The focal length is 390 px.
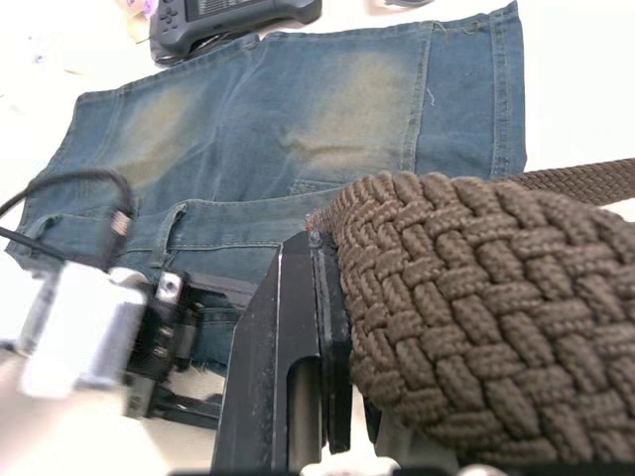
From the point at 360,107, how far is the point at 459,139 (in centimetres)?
10.0

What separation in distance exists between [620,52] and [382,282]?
0.37 metres

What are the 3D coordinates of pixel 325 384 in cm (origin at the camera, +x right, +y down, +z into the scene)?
(0.1, 2.4, 6.1)

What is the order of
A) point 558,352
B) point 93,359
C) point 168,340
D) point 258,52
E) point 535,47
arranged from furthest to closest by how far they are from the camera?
1. point 258,52
2. point 535,47
3. point 168,340
4. point 93,359
5. point 558,352

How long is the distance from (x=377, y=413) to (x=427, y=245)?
28 mm

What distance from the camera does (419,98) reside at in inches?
13.32

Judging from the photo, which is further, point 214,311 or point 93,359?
point 214,311

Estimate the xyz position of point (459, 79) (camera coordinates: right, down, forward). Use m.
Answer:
(0.125, -0.135, 0.336)

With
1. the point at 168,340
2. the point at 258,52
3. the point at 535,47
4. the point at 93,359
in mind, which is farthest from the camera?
the point at 258,52

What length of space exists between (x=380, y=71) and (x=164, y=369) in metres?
0.32

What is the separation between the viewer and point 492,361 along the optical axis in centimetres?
5.4

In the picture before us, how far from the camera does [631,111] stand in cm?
27.4

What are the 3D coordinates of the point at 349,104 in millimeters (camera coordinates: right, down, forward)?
(31, -122, 361)

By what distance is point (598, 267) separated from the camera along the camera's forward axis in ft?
0.17

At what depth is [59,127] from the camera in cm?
54.4

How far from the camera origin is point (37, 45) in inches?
23.78

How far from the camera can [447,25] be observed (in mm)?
380

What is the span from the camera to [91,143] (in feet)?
1.57

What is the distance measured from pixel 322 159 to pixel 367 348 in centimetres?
28.3

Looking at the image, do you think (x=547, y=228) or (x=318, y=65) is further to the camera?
(x=318, y=65)

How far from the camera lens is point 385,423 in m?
0.06

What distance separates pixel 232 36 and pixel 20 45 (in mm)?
329

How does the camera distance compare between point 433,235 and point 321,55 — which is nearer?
point 433,235
